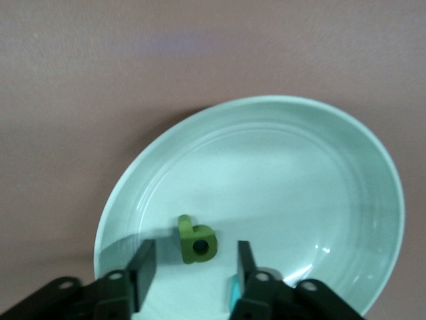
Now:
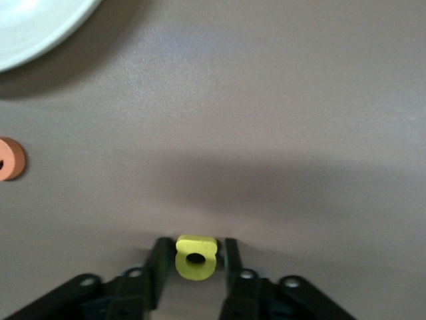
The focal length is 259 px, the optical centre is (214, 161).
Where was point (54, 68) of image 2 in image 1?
out of view
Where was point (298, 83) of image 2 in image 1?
out of view
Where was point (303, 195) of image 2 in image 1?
out of view
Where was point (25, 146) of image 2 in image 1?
out of view
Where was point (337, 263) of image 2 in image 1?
out of view
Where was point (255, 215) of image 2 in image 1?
out of view
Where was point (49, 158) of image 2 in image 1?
out of view
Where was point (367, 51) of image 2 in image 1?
out of view
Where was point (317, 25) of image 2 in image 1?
out of view
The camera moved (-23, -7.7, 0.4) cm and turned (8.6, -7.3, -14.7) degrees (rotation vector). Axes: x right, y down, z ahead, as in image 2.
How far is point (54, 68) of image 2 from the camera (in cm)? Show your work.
Match in image 1: out of view, so can't triangulate
Depth by eye ≈ 14.3 cm
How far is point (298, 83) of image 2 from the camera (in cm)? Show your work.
Match in image 1: out of view, so can't triangulate
Depth by eye ≈ 14.3 cm
